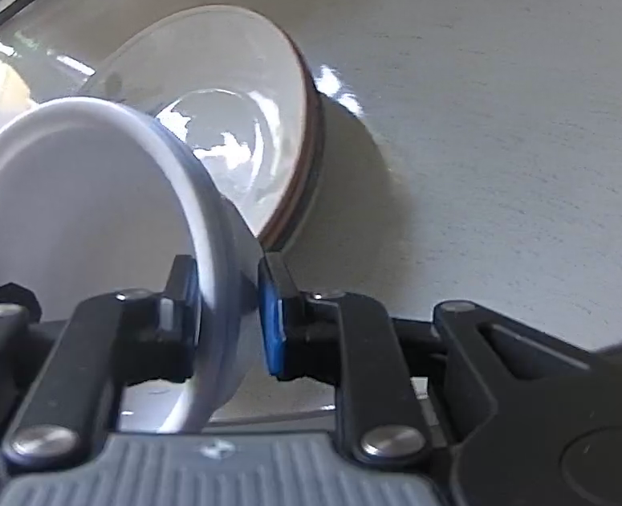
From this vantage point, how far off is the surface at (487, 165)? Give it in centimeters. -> 27.2
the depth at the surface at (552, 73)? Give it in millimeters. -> 268
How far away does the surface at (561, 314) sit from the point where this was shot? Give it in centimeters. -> 23.9
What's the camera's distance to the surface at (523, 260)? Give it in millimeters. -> 252
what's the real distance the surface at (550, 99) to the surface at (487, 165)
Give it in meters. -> 0.046
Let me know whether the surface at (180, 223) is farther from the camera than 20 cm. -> Nope.
